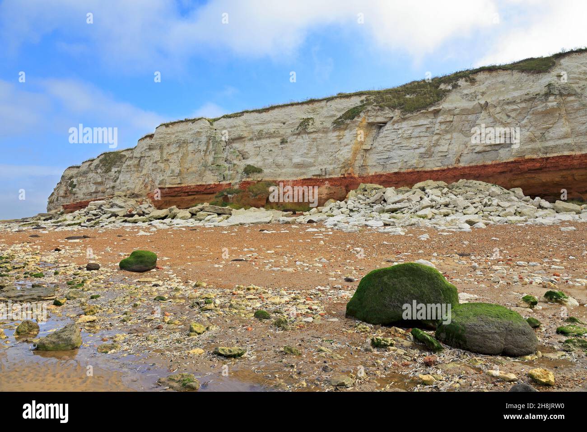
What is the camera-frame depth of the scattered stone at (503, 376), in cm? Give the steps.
Edges: (485, 372), (517, 379)
True span parallel to the image plane ≈ 34.6 cm
Span in the image = √((517 - 485)² + (379 - 372)²) = 33 px
Focal length ≈ 340 px
Depth = focal length × true span / span in the image = 340 × 34.6 / 33 = 356.5 cm
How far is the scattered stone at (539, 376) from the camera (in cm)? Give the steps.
Edges: (527, 374), (554, 379)
True span parallel to the image plane ≈ 28.0 cm
Span in the image = √((554 - 527)² + (379 - 374)²) = 27 px
Depth = focal length × true span / span in the image = 340 × 28.0 / 27 = 352.6 cm
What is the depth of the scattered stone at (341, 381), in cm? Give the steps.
Edges: (329, 381), (354, 382)
True span parallel to the image plane ≈ 25.4 cm
Span in the image = √((354 - 329)² + (382 - 381)²) = 25 px
Depth = focal length × true span / span in the image = 340 × 25.4 / 25 = 345.4 cm
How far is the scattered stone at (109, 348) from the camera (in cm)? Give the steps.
Edges: (96, 348), (119, 347)
True span parallel to the image plane ≈ 29.8 cm
Span in the image = √((119 - 96)² + (348 - 347)²) = 23 px
Depth = focal length × true span / span in the image = 340 × 29.8 / 23 = 440.5 cm
